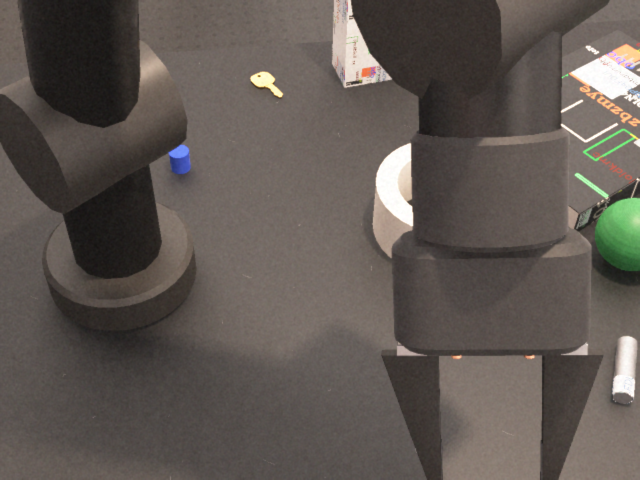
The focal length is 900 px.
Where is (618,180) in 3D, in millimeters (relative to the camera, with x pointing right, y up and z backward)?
(249, 50, -749)

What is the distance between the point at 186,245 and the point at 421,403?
28.1cm

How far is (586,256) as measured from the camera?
41.1cm

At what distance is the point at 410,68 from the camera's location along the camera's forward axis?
40.5 cm

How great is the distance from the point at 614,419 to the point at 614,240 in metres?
0.140

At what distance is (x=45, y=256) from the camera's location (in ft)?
2.191

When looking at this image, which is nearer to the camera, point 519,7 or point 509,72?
point 519,7

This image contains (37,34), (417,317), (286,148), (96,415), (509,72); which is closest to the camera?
(509,72)

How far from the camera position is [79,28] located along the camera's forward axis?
48.3 centimetres

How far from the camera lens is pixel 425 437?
0.457 meters

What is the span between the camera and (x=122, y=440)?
0.602 metres

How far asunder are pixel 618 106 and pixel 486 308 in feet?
1.550

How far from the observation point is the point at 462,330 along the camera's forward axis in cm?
41.8

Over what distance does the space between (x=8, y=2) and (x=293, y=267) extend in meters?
2.008

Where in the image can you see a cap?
(180, 160)

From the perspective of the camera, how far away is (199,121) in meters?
0.830

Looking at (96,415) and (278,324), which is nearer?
(96,415)

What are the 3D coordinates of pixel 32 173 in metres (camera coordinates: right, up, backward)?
(-0.185, 0.043, -0.579)
